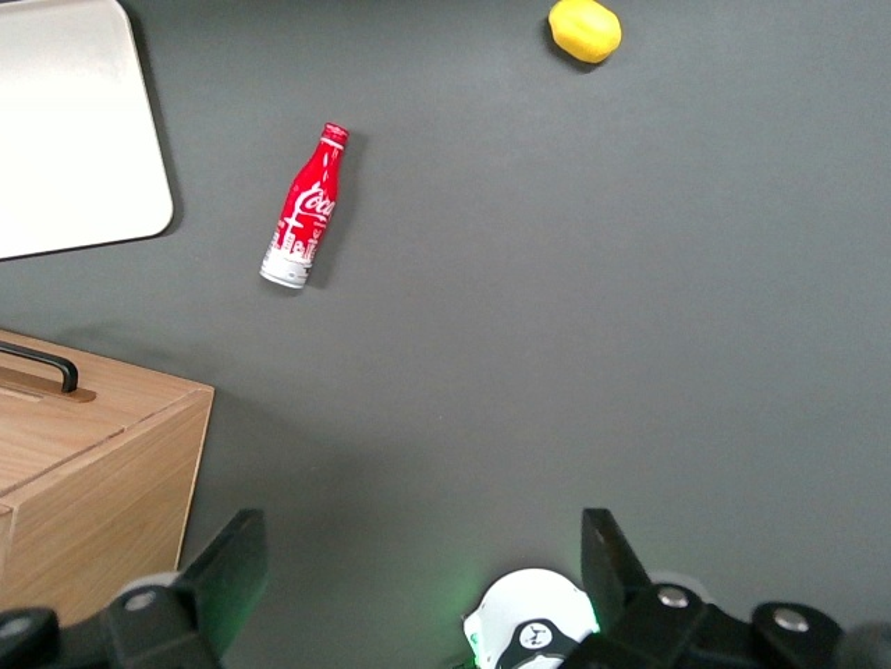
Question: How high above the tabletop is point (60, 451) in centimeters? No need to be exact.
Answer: 23 cm

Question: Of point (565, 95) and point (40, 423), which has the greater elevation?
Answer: point (40, 423)

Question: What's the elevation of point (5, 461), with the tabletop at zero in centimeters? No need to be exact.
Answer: 27 cm

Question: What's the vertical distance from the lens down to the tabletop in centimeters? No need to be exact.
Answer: 65 cm

